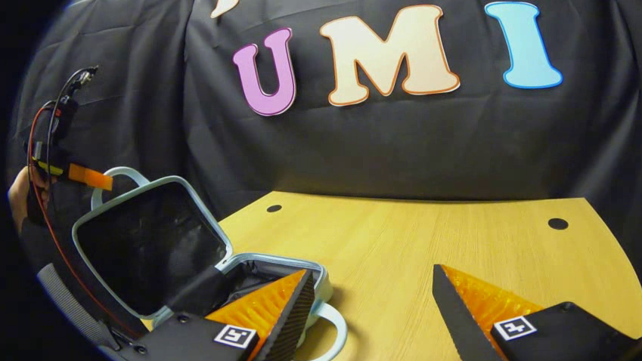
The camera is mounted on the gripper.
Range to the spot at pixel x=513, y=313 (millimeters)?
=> approximately 67 millimeters
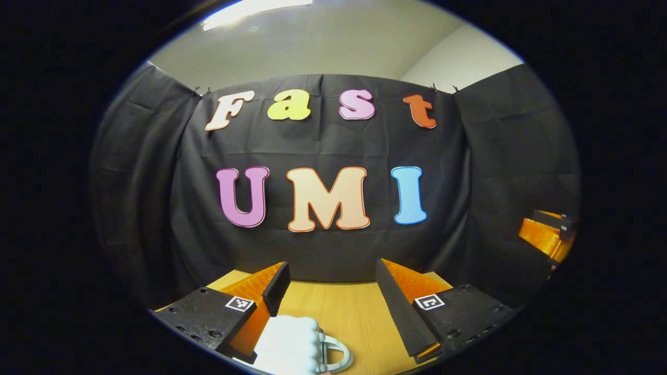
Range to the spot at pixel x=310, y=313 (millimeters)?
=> approximately 444 millimeters
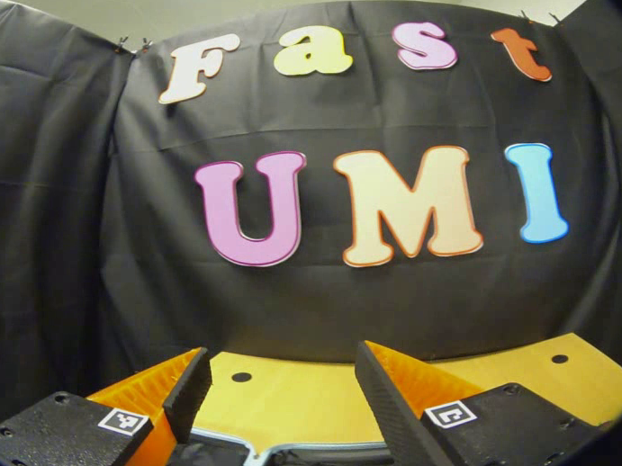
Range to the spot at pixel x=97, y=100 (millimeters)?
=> approximately 721 millimeters
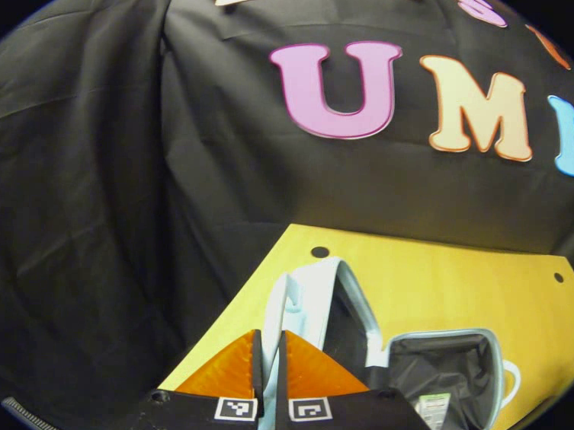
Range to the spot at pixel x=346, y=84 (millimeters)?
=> approximately 516 millimeters
